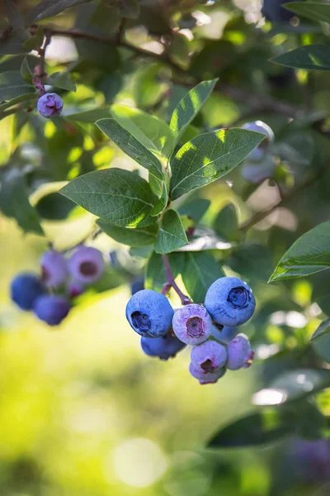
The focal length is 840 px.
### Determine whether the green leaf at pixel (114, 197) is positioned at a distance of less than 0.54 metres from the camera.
Yes.

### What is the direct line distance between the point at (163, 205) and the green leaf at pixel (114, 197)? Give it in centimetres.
1.5 centimetres.

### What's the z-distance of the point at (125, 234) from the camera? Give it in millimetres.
263 millimetres.

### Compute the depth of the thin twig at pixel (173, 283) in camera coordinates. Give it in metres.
0.251 metres.

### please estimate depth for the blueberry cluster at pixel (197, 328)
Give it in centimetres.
23.8 centimetres.

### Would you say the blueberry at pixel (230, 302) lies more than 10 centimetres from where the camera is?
Yes.

